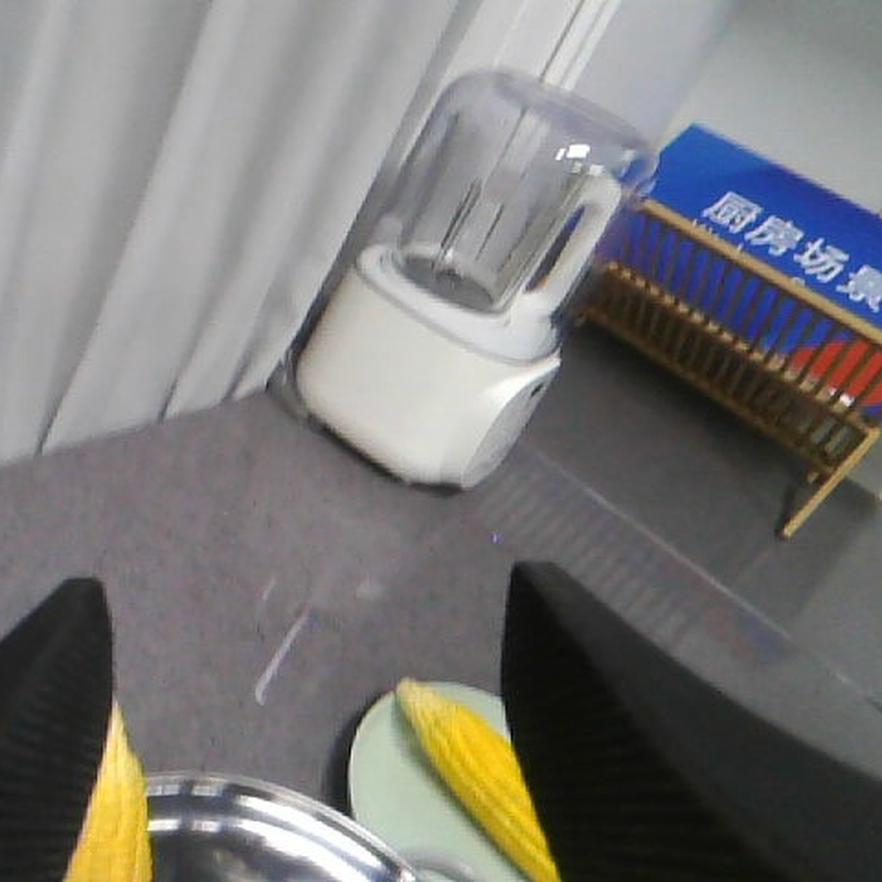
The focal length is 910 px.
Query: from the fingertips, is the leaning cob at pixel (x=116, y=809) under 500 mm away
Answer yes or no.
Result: yes
